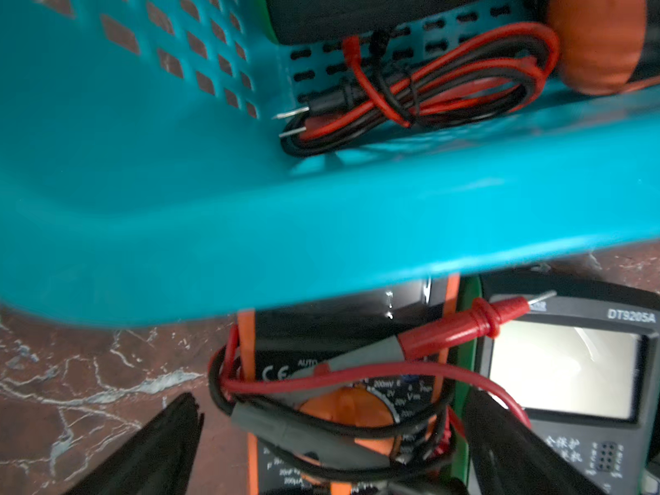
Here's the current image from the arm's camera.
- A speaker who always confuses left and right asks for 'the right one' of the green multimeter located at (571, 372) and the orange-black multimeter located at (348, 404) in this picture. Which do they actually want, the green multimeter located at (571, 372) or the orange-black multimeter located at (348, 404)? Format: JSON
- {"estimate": "the orange-black multimeter"}
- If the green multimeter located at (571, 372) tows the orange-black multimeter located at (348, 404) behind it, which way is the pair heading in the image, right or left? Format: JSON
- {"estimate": "right"}
